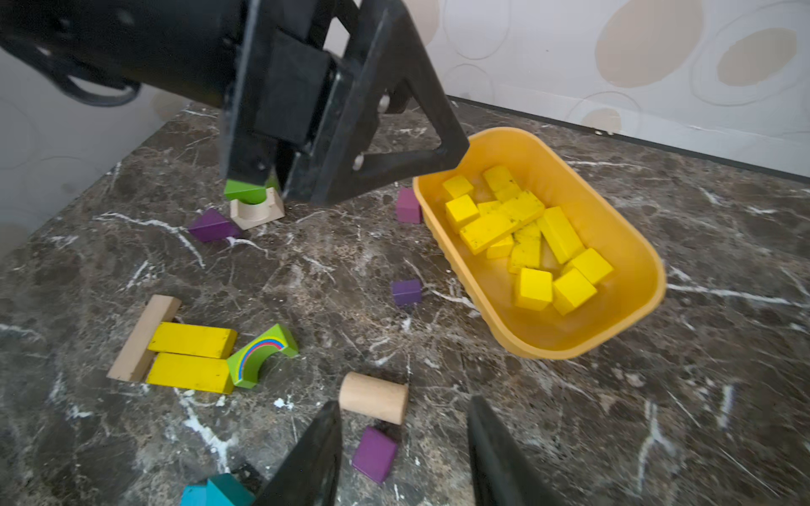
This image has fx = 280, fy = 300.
Query: Sorting the green arch and the purple cube at (x=375, y=453) by pixel row counted from the top, smallest first, which ends up first in the list: the green arch or the purple cube at (x=375, y=453)?
Result: The green arch
Query: Starting from the centre of the picture, which direction leads toward the green arch, left or right?
Result: Left
Query: Which half of the photo could be discarded by mistake without losing the green arch, right or left?
Result: Right
